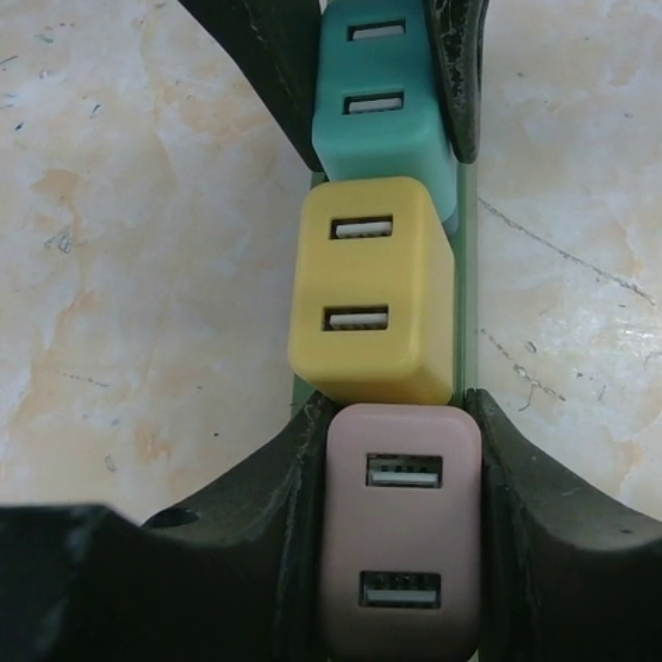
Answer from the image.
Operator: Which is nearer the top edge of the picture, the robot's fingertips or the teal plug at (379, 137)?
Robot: the teal plug at (379, 137)
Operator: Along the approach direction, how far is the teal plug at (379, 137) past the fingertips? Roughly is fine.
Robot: about 2 cm
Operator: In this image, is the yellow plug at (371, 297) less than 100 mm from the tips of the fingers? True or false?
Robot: true
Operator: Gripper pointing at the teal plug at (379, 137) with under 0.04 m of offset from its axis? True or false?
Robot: false
